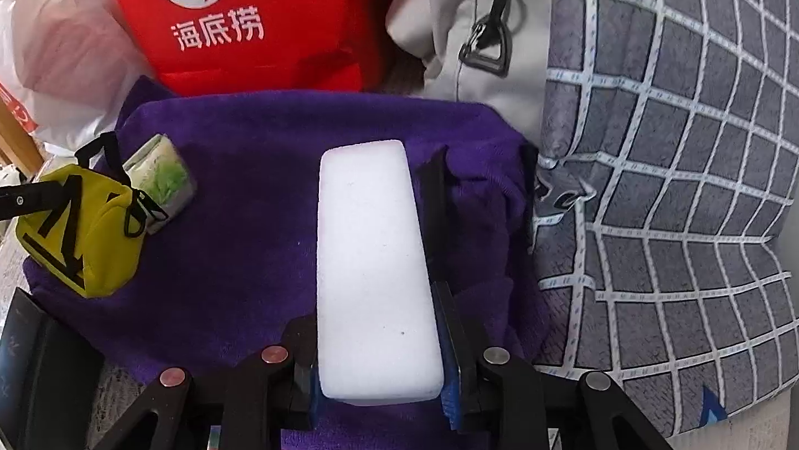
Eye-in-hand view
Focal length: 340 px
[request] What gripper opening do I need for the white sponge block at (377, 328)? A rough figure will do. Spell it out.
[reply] three centimetres
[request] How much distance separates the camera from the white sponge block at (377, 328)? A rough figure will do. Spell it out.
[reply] eight centimetres
